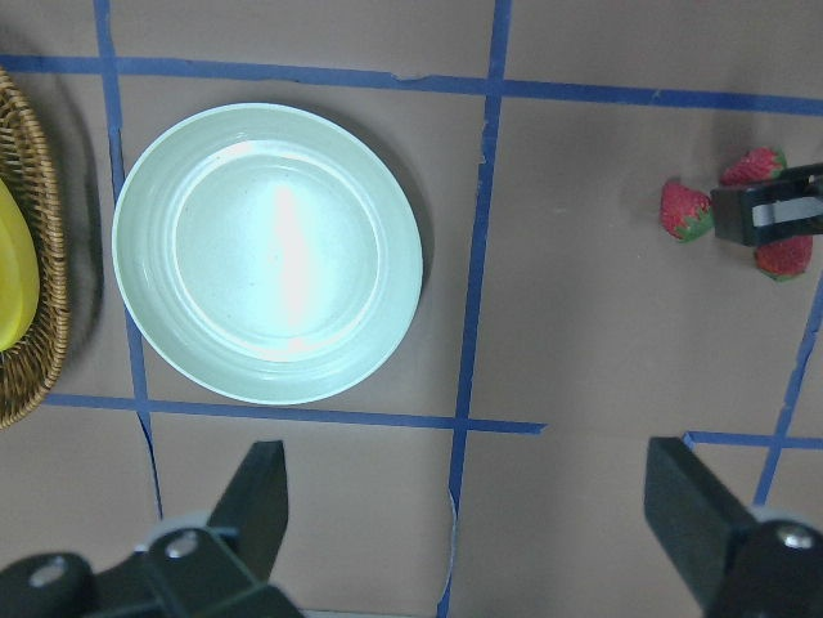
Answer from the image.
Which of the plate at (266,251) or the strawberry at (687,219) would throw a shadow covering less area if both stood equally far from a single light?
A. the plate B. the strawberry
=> B. the strawberry
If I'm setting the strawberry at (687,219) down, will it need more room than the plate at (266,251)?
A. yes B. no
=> B. no
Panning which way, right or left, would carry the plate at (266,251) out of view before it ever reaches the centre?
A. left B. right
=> B. right
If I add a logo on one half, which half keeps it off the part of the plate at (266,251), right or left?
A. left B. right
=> B. right
